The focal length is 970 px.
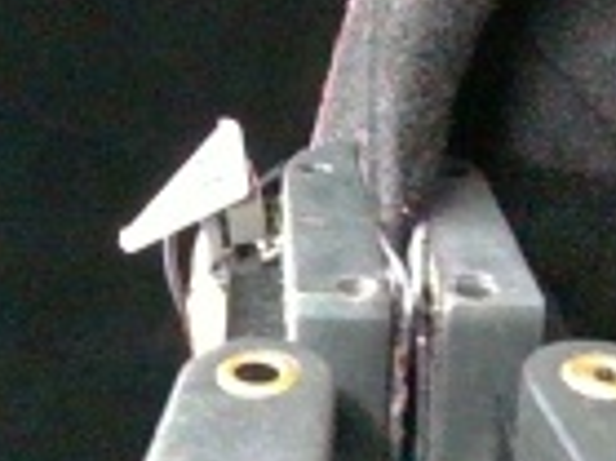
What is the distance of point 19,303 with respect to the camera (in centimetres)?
140.5

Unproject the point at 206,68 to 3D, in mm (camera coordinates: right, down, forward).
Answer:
(-149, -237, 1390)

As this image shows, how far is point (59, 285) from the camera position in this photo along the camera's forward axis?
141.8cm

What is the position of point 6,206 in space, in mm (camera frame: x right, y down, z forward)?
(-425, -36, 1350)

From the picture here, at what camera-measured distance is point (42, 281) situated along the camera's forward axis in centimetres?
140.6

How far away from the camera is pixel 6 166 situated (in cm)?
133.2

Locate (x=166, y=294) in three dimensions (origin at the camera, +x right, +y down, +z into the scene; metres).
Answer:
(-0.218, 0.096, 1.483)

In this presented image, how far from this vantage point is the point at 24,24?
1.279 meters

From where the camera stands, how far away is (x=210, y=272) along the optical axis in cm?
54.7

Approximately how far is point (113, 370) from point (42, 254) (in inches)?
8.73

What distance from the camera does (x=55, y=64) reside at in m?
1.313

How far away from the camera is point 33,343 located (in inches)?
56.39

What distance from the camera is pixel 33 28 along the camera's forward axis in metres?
1.285

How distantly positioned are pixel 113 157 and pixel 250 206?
90.6 cm
